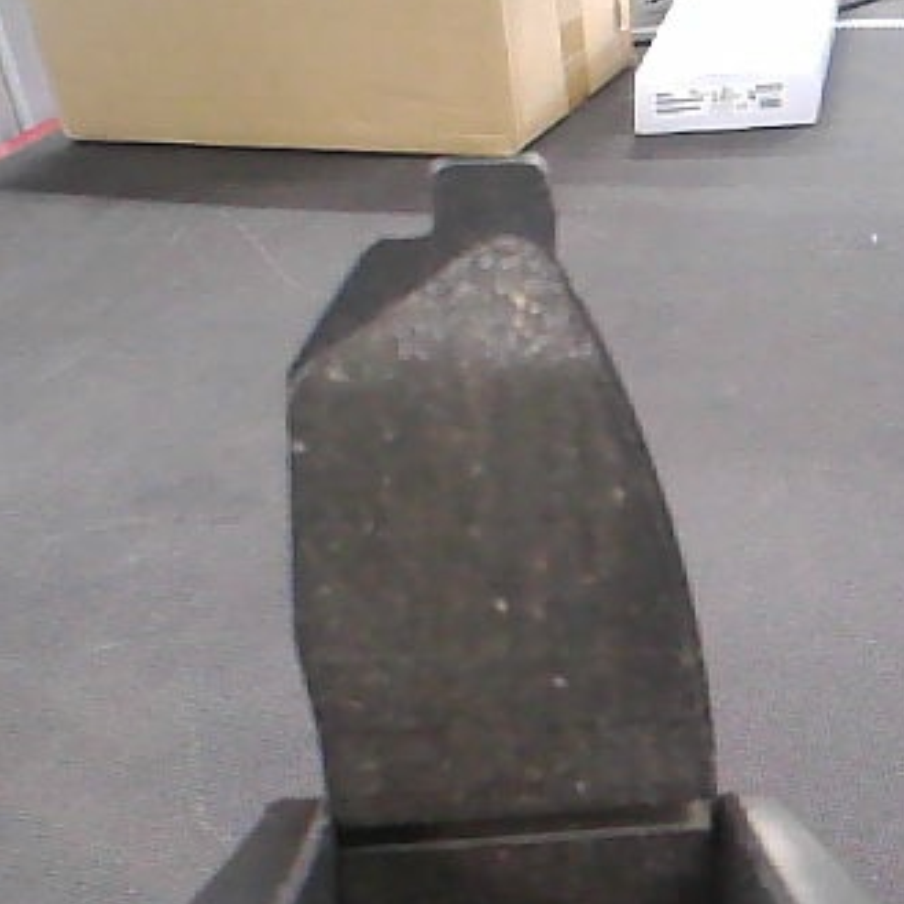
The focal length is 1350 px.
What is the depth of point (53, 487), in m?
0.707
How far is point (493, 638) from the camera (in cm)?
11.8
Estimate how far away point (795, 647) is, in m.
0.525
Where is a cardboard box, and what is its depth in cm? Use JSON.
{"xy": [278, 45], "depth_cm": 108.1}
